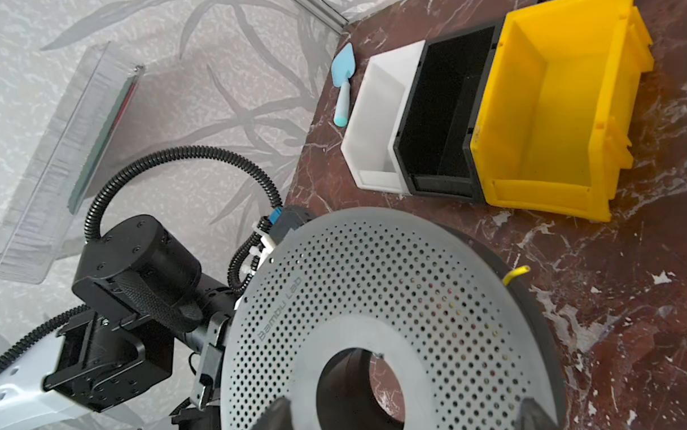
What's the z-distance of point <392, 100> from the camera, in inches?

22.9 in, roughly.

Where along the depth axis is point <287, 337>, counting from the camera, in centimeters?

It's roughly 23.5 cm from the lens.

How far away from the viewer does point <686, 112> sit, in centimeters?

Approximately 27.7 cm.

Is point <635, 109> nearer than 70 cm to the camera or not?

yep

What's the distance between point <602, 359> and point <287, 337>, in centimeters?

Just about 25.0 cm.

